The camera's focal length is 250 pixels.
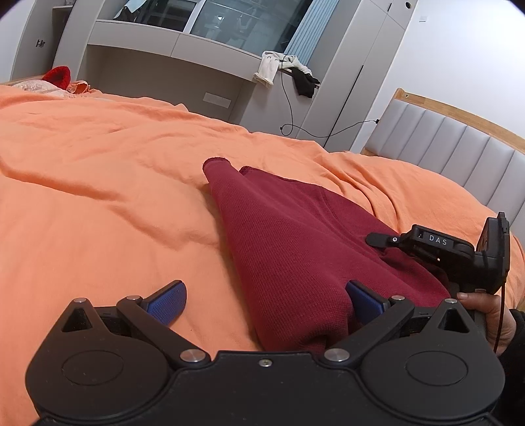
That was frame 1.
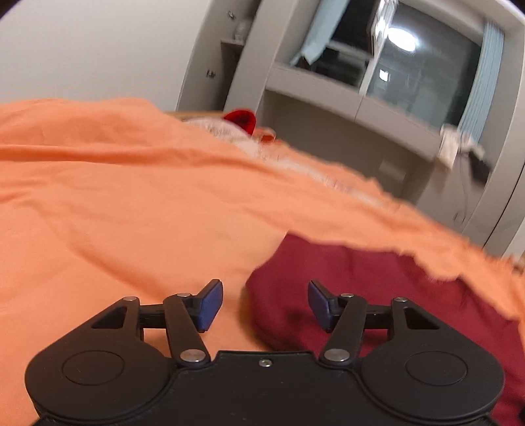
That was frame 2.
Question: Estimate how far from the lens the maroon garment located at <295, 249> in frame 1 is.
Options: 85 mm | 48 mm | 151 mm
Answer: 151 mm

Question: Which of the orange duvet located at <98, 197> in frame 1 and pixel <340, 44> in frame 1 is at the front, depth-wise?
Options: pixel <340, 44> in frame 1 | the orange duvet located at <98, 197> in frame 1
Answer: the orange duvet located at <98, 197> in frame 1

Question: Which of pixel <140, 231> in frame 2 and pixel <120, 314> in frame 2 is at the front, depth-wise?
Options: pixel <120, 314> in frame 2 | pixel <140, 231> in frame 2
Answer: pixel <120, 314> in frame 2

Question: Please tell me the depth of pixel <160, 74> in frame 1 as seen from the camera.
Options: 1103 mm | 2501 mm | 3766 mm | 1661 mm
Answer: 1661 mm

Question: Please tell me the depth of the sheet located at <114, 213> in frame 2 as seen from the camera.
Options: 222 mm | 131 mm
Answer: 222 mm

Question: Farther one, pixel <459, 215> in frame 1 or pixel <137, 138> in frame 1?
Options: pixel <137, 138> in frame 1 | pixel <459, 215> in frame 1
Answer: pixel <459, 215> in frame 1

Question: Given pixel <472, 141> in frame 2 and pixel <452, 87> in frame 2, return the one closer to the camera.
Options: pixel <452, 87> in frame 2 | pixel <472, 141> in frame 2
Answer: pixel <472, 141> in frame 2

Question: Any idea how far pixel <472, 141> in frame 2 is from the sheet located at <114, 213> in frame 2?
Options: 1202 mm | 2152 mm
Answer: 2152 mm

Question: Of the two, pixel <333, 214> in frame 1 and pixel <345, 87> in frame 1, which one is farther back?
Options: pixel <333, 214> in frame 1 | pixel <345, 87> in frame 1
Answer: pixel <345, 87> in frame 1

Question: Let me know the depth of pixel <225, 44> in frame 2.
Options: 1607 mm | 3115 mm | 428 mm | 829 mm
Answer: 1607 mm

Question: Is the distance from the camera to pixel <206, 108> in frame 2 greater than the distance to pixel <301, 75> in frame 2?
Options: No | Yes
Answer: Yes

